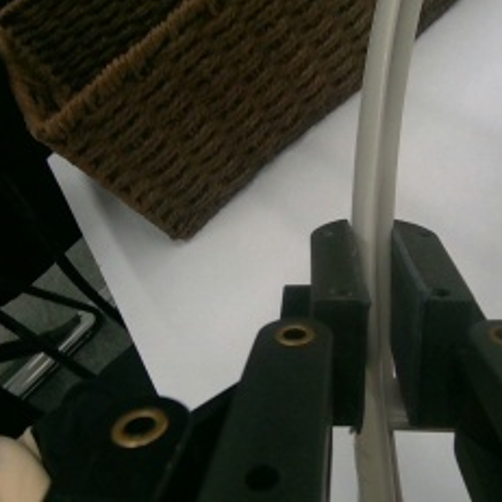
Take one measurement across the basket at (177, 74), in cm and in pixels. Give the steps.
True span ≈ 19.3 cm
Opposite edges: (22, 109), (331, 109)
Span in the image = 331 − 22 = 309 px
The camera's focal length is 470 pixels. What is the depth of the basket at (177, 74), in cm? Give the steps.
Distance from the camera = focal length × true span ÷ span in the image = 470 × 19.3 ÷ 309 = 29.4 cm
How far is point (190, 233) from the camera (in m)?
0.335
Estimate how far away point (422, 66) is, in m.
0.323
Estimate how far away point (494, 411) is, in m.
0.061
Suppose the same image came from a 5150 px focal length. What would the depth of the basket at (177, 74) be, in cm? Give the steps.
Distance from the camera = focal length × true span ÷ span in the image = 5150 × 19.3 ÷ 309 = 321.7 cm
